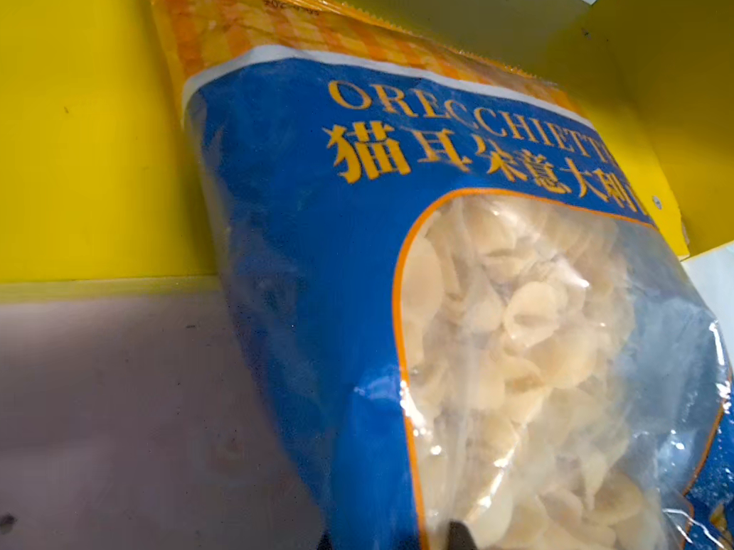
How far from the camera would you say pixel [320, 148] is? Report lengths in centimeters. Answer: 11.0 centimeters
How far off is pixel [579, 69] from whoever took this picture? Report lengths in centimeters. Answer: 31.2 centimeters
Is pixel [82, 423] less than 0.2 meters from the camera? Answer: yes
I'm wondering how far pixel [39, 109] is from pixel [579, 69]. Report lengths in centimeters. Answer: 30.6 centimeters
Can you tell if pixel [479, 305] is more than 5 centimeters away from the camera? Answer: yes
